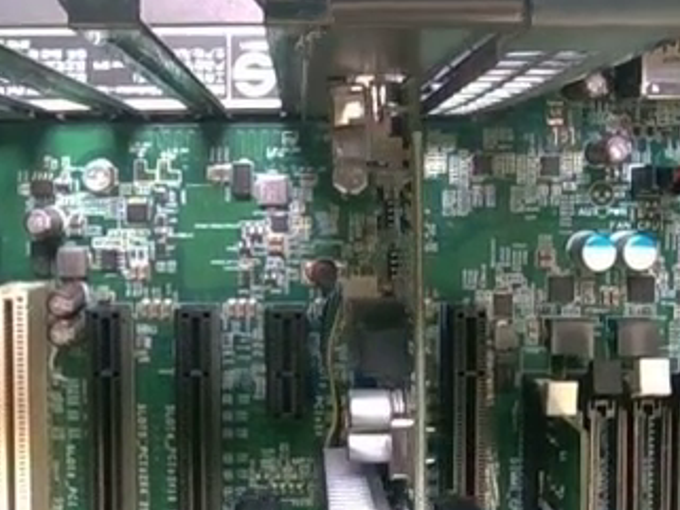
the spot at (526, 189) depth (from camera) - 19.8 cm.
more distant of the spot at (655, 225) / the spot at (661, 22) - The spot at (655, 225).
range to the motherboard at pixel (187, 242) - 19.5 cm.
